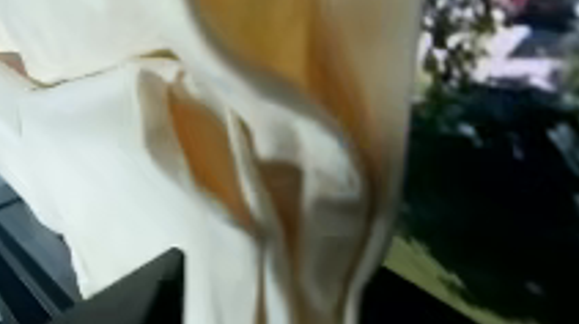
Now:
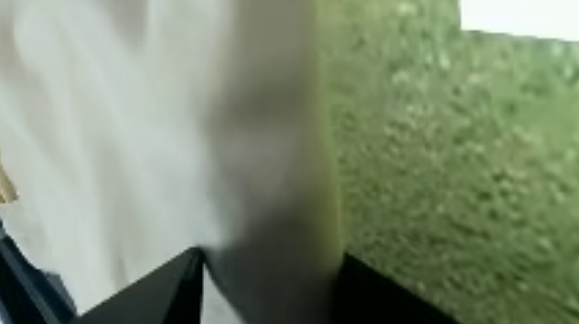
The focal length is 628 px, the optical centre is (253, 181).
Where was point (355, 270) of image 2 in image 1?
on the gripper
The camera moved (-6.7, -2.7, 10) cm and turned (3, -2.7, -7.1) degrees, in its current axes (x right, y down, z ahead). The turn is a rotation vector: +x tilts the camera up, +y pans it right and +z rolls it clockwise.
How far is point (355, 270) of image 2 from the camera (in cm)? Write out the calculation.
Match in image 1: it moves with the camera, so can't triangulate
Depth: about 14.6 cm
